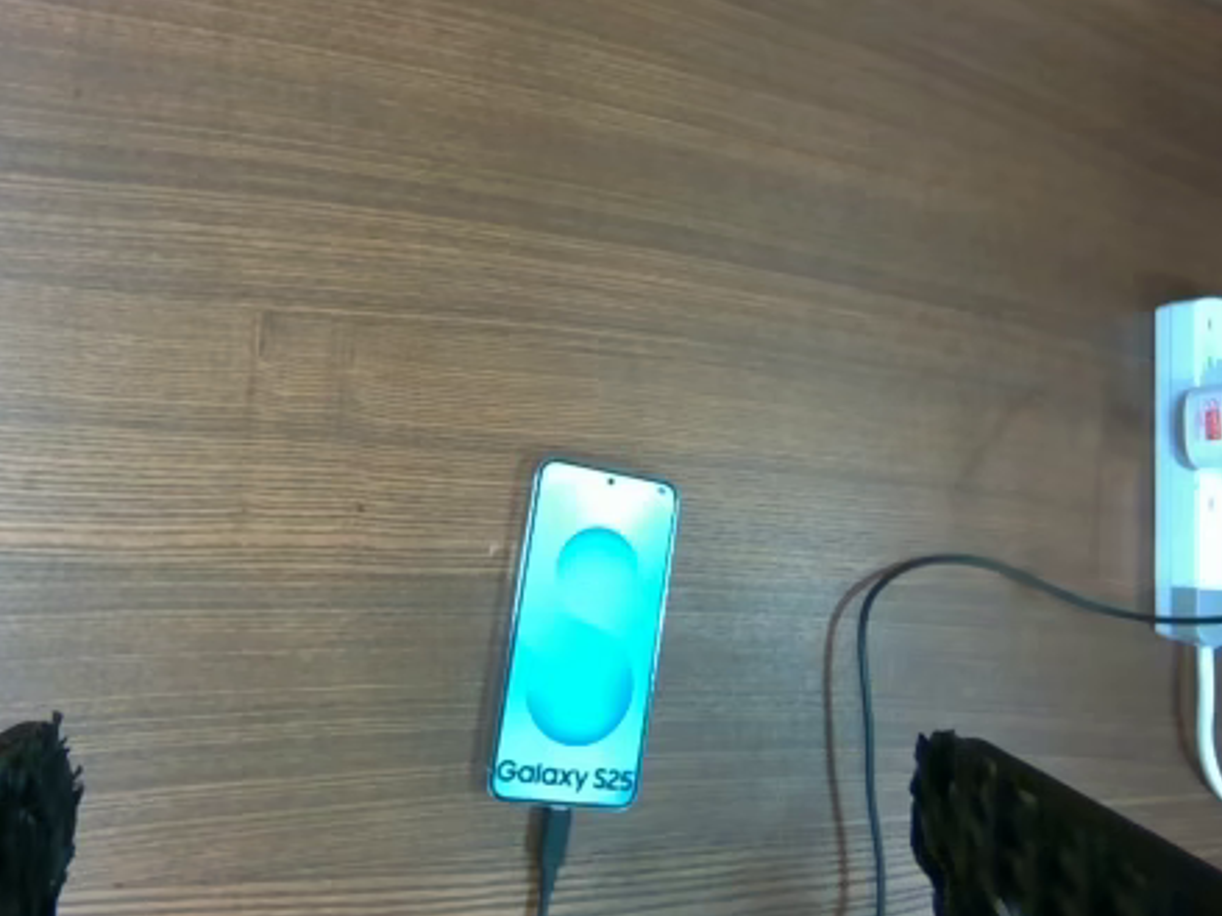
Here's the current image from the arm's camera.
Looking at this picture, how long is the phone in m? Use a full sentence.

The overall length of the phone works out to 0.144 m.

